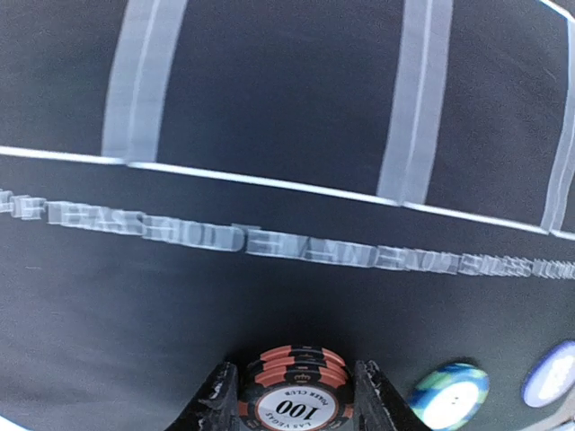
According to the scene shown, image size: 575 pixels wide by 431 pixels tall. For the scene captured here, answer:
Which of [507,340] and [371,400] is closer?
[371,400]

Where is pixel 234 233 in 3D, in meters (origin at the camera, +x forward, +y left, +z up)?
(0.080, 0.015, -0.005)

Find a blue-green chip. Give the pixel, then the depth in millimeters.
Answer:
(449, 395), 102 millimeters

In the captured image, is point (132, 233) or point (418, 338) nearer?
point (132, 233)

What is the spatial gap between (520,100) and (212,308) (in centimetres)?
12.3

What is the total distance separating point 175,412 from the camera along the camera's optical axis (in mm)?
90

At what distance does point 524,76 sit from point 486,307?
3.47 inches

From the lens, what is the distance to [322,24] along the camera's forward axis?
0.230 feet

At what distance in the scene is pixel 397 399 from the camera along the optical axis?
2.59 inches

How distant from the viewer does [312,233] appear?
0.271 ft

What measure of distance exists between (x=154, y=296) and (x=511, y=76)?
13.6 centimetres

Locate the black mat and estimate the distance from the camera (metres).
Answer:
[269,108], 0.074 metres

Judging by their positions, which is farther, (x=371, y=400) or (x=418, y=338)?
(x=418, y=338)

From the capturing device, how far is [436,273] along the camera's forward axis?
3.60 inches

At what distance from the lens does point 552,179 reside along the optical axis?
0.297 feet

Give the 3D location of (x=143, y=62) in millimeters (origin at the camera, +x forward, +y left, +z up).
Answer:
(66, 39, 39)

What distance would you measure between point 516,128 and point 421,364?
9.3cm

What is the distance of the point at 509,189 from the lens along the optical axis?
0.089m

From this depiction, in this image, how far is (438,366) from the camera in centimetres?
10.3
